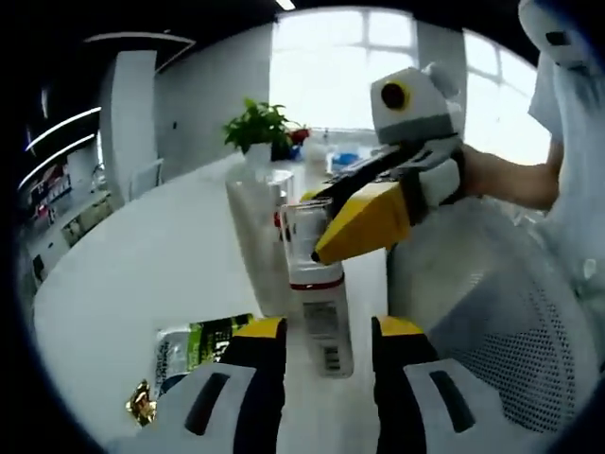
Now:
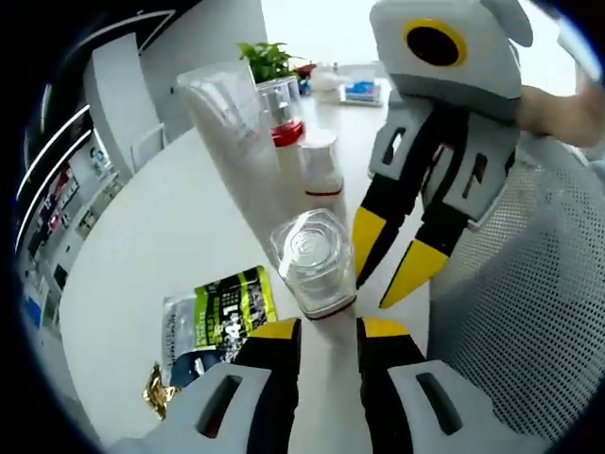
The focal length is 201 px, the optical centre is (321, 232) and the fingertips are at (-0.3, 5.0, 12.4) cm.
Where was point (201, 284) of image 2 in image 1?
[196, 321]
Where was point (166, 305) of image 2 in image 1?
[160, 333]
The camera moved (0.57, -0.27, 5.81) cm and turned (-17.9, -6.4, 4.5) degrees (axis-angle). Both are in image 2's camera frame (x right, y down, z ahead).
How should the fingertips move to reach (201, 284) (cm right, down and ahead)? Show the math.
In image 1: (196, 321)
Lens distortion: too large to triangulate
Depth by eye ≈ 20.2 cm
Right of the camera ≈ -14.3 cm
Down from the camera ≈ 6.1 cm
Offset = (right, down, depth) - fingertips = (-14.3, 6.1, 20.2) - (-0.3, 5.0, 12.4) = (-14.0, 1.1, 7.8) cm
Between the fingers? no
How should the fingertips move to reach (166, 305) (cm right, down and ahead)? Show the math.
In image 1: (160, 333)
Lens distortion: too large to triangulate
Depth by eye ≈ 18.5 cm
Right of the camera ≈ -19.7 cm
Down from the camera ≈ 9.3 cm
Offset = (right, down, depth) - fingertips = (-19.7, 9.3, 18.5) - (-0.3, 5.0, 12.4) = (-19.4, 4.3, 6.1) cm
Between the fingers? no
